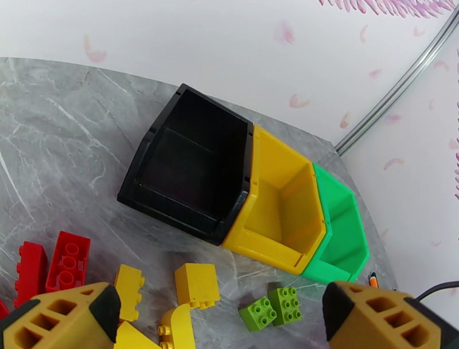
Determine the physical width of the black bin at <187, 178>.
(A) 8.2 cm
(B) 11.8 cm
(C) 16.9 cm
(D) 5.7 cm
(B)
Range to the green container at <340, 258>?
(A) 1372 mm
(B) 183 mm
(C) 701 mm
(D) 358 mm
(D)
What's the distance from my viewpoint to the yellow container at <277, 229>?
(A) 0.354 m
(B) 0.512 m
(A)
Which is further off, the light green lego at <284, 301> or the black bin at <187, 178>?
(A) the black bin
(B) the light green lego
(A)
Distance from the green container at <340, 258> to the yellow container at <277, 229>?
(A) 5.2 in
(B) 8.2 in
(A)
